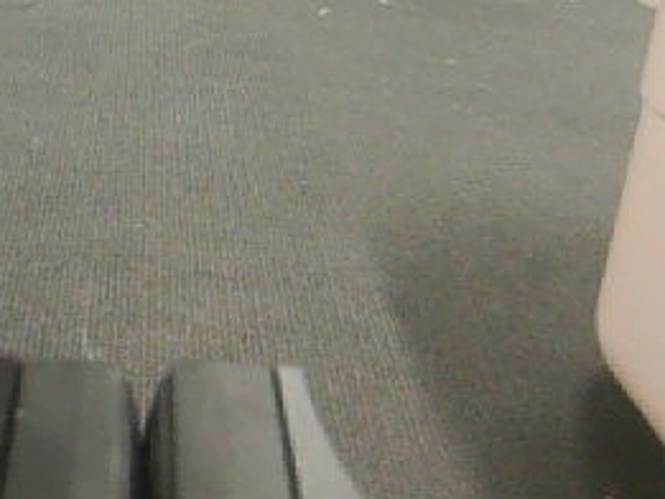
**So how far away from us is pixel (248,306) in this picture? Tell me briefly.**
44.2 centimeters from the camera.

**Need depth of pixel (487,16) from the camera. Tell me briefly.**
Roughly 84.5 centimeters.

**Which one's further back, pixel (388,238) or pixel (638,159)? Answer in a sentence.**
Pixel (388,238) is more distant.

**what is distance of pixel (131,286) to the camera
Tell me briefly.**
Roughly 43.9 centimeters.

